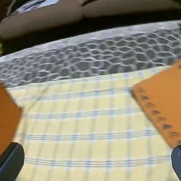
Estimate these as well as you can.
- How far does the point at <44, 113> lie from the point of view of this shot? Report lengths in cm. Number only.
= 34.3
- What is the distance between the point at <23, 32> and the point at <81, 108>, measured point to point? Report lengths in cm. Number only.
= 88.8
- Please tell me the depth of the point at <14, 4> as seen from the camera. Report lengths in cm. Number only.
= 118.0
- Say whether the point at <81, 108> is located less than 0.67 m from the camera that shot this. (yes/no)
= Yes
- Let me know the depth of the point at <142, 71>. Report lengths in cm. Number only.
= 34.9
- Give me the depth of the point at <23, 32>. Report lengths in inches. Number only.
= 40.0
